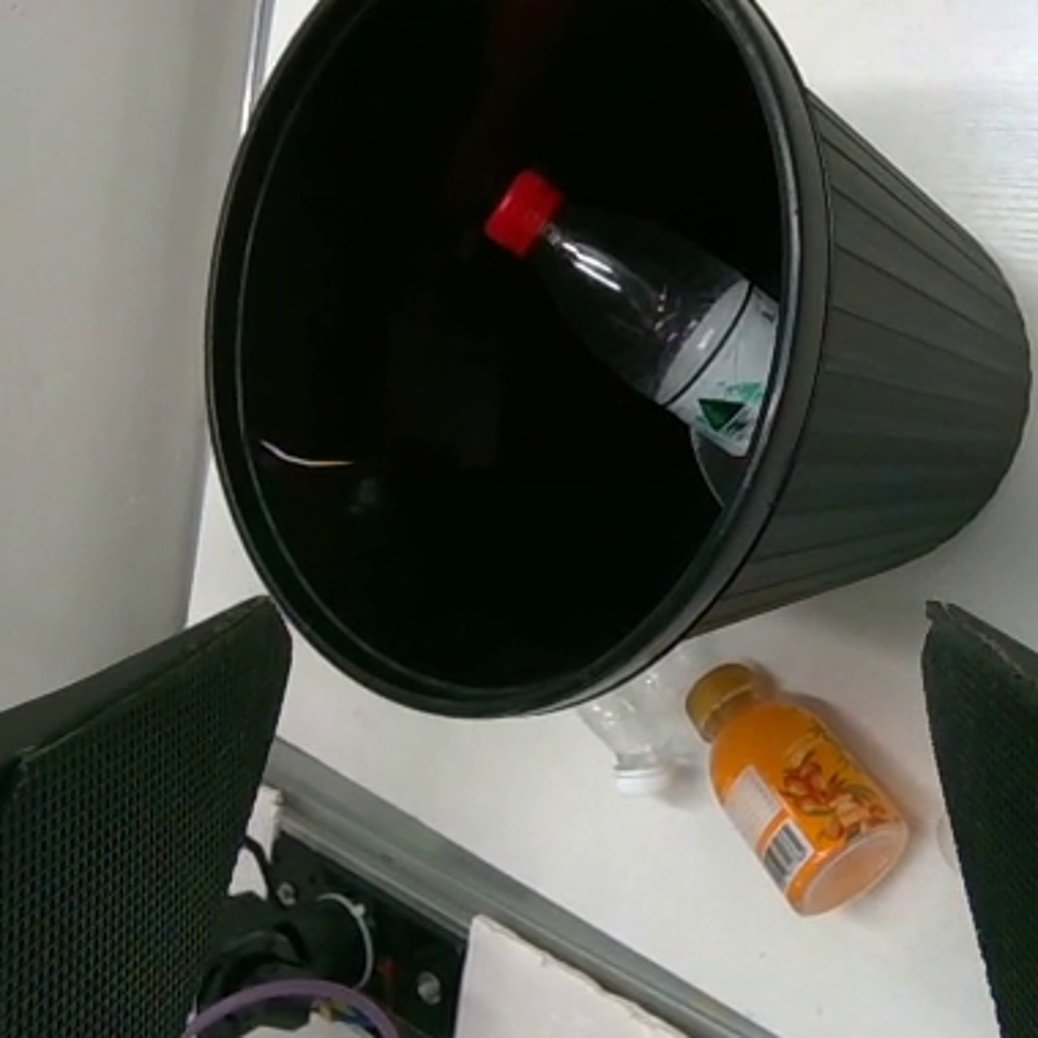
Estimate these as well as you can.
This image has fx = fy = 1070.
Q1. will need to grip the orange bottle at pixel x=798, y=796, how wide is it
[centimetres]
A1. 6.3

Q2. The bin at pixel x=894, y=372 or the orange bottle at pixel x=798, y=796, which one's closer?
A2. bin

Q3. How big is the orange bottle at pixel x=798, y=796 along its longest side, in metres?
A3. 0.125

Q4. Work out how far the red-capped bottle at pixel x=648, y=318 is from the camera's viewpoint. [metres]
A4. 0.423

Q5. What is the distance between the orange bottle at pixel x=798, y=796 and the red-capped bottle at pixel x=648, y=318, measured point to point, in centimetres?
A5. 21.7

